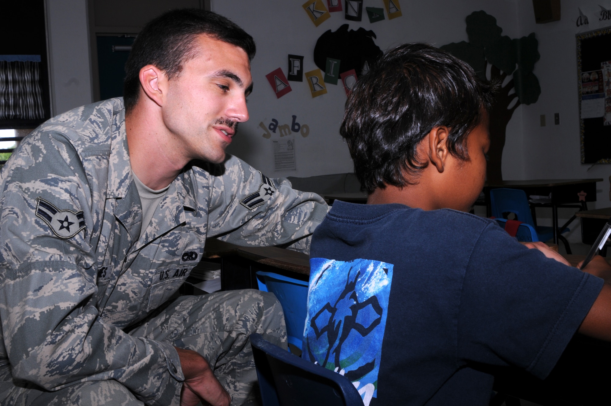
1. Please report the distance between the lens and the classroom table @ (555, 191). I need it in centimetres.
413.1 centimetres.
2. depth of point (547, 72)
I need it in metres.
I'd say 5.401 metres.
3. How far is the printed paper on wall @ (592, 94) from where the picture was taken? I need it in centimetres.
The depth is 500.6 centimetres.
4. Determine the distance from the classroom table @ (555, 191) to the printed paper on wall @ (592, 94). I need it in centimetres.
Roughly 126.7 centimetres in a straight line.
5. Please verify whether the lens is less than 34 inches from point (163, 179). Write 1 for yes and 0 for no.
0
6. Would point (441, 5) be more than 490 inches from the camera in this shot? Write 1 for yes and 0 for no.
0
